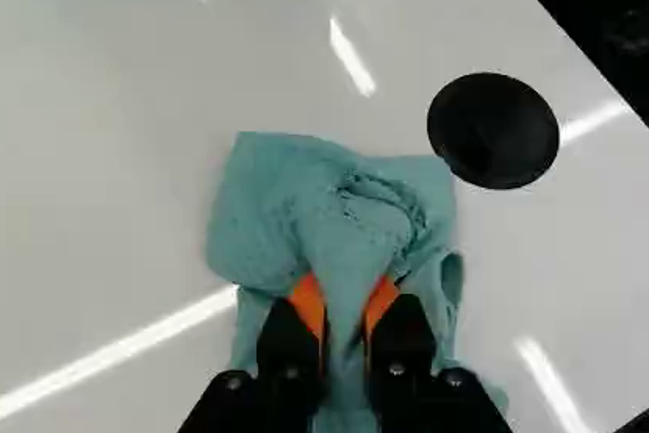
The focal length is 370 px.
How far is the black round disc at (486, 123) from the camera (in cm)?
25.6
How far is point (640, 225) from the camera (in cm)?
23.8
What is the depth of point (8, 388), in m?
0.203
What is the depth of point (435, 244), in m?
0.195
